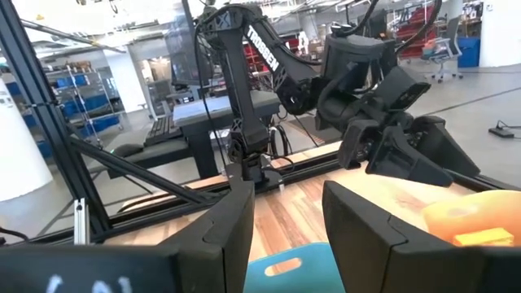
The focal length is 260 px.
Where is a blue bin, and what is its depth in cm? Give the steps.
Pixel: (469, 44)
Endpoints: (468, 37), (468, 67)
Size in pixels = 67 - 37 = 30 px
Actual size ~ 52.5 cm
Distance from the camera = focal length * actual size / size in pixels = 260 * 52.5 / 30 = 455.0 cm
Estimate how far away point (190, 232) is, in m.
0.064
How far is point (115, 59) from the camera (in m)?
4.527
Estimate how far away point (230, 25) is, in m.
0.496
